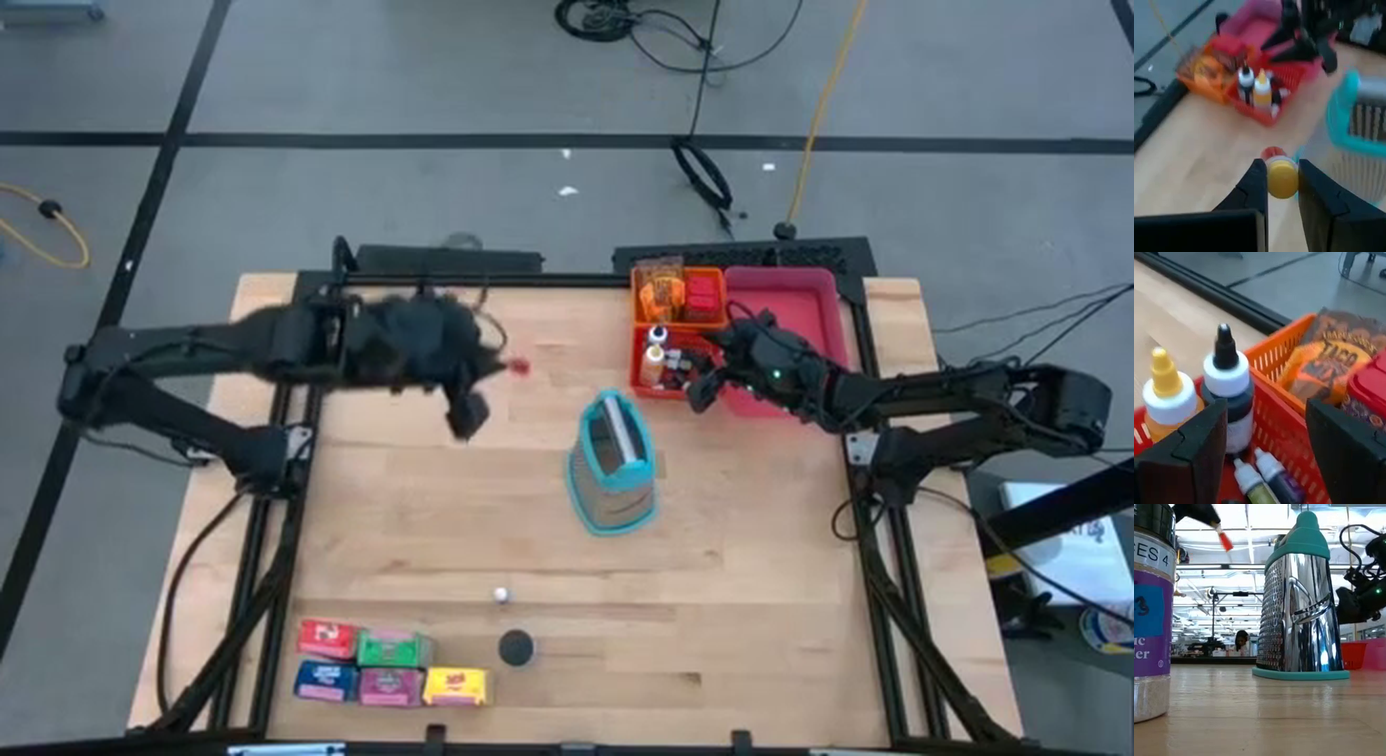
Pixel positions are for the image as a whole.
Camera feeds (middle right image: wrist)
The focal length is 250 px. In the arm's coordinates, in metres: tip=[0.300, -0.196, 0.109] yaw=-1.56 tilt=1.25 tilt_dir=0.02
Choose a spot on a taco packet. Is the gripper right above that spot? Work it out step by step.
Taco packet: at (1327, 363)
Going straight down, the gripper lands at: (1261, 496)
Error right in the image ≈ 0.065 m
Error up in the image ≈ 0.103 m
Image right, in the arm's axes = (cos(yaw), sin(yaw)) = (cos(-1.56), sin(-1.56)) = (0.011, -1.000)
Image up, in the arm's axes = (-sin(yaw), cos(yaw)) = (1.000, 0.011)
Move = error right × image right + error up × image up = 0.065 × (0.011, -1.000) + 0.103 × (1.000, 0.011) = (0.104, -0.064) m
Goal = tip + move = (0.300, -0.196) + (0.104, -0.064) = (0.404, -0.260) m
Length of the move = √(0.104² + (-0.064)²) = 0.122 m
Lined up (within 0.02 m)? 0.122 ≥ 0.02, so no
